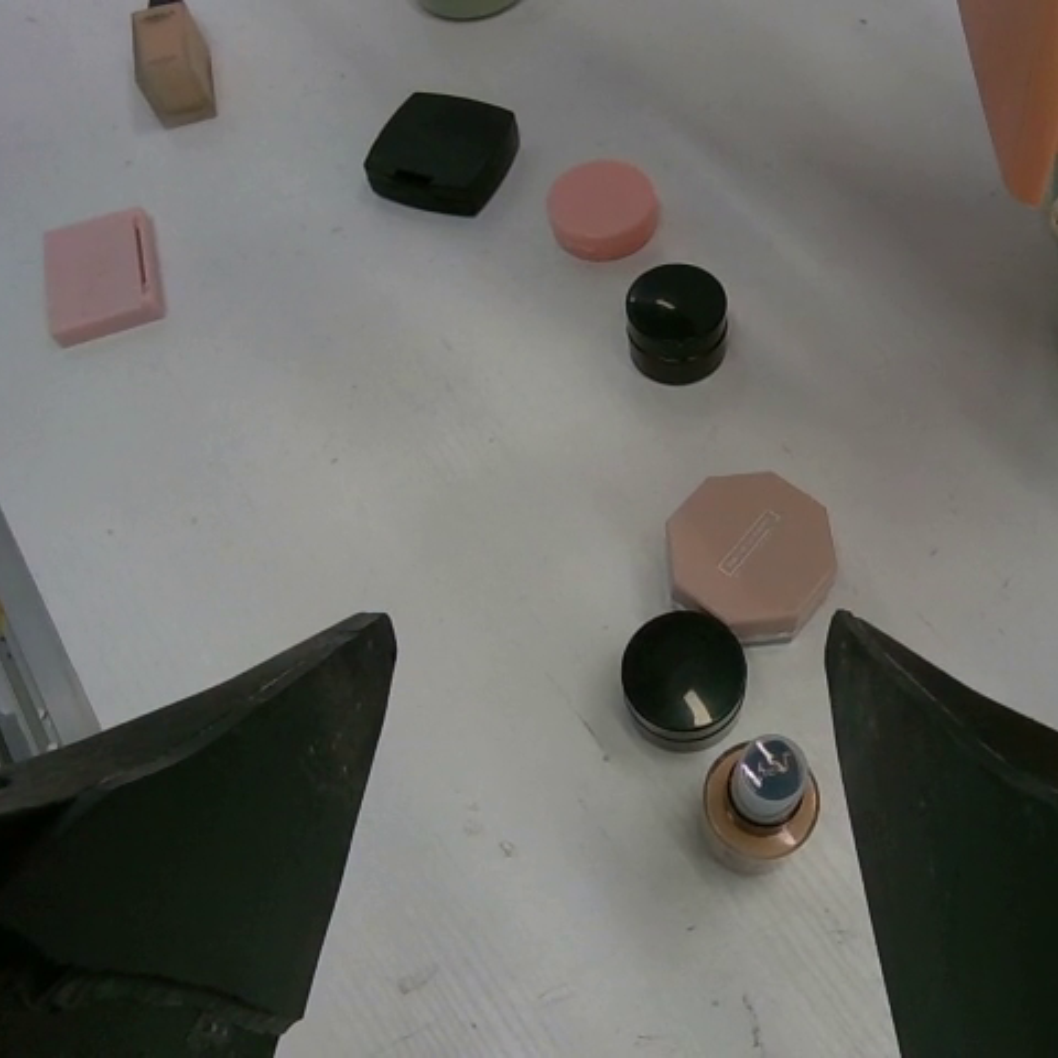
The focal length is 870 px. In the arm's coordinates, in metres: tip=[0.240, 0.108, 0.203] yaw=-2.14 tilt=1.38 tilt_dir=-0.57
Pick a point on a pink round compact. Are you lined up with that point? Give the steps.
Pink round compact: pixel (602, 203)
Where the gripper would land if lowered vertically: (639, 832)
Offset right in the image ≈ -0.019 m
Offset up in the image ≈ 0.299 m
Image right, in the arm's axes = (cos(yaw), sin(yaw)) = (cos(-2.14), sin(-2.14)) = (-0.539, -0.842)
Image up, in the arm's axes = (-sin(yaw), cos(yaw)) = (0.842, -0.539)
Move = offset right * image right + offset up * image up = -0.019 * (-0.539, -0.842) + 0.299 * (0.842, -0.539) = (0.262, -0.145) m
New position = tip + move = (0.240, 0.108) + (0.262, -0.145) = (0.502, -0.037) m
Length of the move = sqrt(0.262^2 + (-0.145)^2) = 0.299 m
Lined up (within 0.02 m)? 0.299 >= 0.02, so no
